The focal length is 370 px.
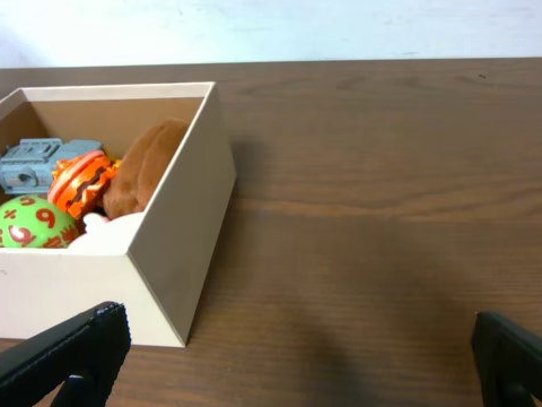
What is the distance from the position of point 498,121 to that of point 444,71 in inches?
5.56

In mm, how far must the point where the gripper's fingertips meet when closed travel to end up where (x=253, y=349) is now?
167

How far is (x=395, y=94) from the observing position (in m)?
0.48

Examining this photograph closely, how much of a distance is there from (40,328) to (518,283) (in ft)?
1.11

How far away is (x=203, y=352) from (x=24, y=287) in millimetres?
114

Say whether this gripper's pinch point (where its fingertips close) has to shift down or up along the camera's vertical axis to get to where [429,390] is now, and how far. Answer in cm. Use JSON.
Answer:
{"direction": "down", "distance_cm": 7.8}

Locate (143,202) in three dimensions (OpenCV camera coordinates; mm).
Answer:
(-90, 0, 267)

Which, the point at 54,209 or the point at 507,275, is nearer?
the point at 507,275

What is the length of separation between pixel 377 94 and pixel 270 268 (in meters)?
0.31

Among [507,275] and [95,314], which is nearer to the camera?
[95,314]

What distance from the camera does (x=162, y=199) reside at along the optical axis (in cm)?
22.2

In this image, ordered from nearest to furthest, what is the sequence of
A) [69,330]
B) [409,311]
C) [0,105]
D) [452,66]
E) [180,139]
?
[69,330]
[409,311]
[180,139]
[0,105]
[452,66]

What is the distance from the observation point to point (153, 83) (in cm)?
58.3

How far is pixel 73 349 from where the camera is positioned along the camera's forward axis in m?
0.08

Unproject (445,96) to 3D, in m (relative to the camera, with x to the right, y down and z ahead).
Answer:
(0.227, -0.139, 0.458)

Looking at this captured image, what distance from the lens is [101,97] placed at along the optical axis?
1.113 feet

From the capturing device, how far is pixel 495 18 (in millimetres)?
493

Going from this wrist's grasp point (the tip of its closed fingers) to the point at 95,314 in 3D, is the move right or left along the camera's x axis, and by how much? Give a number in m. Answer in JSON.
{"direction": "left", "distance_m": 0.049}

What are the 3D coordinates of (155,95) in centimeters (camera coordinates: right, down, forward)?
(-10.1, -9.5, 32.8)

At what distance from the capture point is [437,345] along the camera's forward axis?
0.762 feet

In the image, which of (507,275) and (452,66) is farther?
(452,66)

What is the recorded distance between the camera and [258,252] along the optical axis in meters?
0.31

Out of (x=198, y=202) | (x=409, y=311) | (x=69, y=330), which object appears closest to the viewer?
(x=69, y=330)

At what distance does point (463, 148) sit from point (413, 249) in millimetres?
157

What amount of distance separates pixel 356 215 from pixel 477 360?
0.781ft

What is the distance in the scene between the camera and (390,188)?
0.35 metres

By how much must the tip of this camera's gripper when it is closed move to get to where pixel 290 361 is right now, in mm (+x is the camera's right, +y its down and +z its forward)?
(7, 68, 144)
